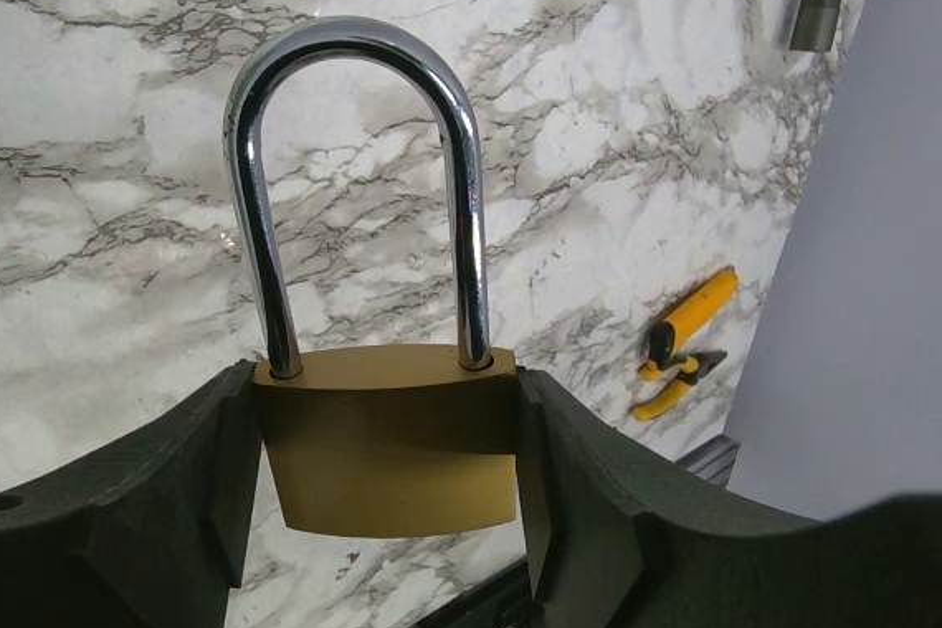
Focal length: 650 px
From end to end, how long is the brass padlock in centimetres?
11.2 centimeters.
Tell me how wide the brass padlock is. Use centimetres.
4.7 centimeters.
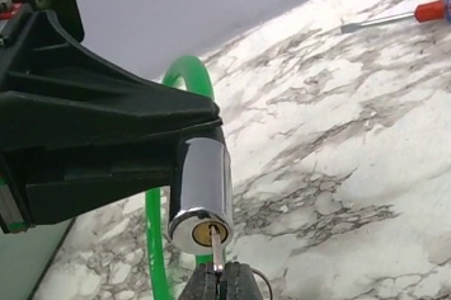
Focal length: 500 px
Tell me how wide the cylinder near (202,183) is. Use centimetres.
2.0 centimeters.
